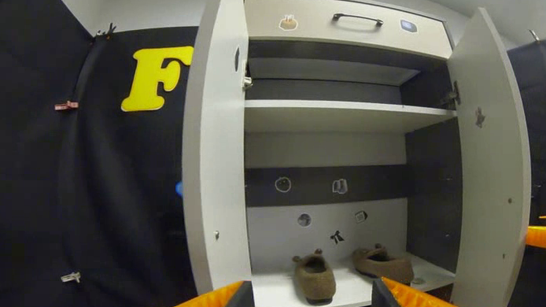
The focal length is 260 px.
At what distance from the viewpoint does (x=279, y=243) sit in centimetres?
68.3

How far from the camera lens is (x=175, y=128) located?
0.953 meters

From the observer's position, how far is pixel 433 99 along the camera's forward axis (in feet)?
1.842

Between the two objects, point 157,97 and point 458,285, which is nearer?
point 458,285

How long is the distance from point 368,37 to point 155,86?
864 mm

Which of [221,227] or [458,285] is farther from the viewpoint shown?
[458,285]

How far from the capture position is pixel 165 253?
846 millimetres

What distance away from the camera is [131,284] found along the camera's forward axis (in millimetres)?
768

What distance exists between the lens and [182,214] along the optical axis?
2.935 feet

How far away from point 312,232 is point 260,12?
0.687 metres

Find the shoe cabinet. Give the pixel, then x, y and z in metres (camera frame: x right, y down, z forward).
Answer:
[344,27], at (0.160, -0.351, 0.522)

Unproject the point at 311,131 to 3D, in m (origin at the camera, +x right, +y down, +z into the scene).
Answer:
(0.111, -0.071, 0.716)

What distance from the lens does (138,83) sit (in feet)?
3.141

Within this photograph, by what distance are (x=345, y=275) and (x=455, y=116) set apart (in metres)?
0.538

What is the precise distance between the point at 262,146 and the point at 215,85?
0.499 m

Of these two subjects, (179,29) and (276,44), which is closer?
(276,44)

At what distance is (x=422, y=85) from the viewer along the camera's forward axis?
0.613 meters

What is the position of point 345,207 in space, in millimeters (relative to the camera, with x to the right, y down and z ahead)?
(209, 178, 693)
